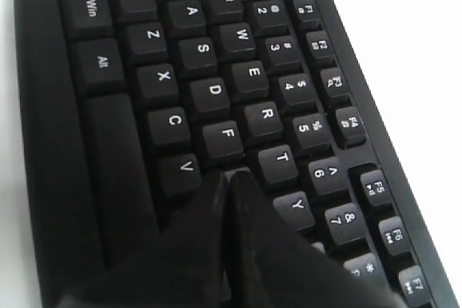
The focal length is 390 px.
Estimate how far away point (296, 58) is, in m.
0.175
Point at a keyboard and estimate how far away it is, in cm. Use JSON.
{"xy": [201, 54], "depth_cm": 16.3}
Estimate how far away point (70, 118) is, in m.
0.145
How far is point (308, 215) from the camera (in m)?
0.150
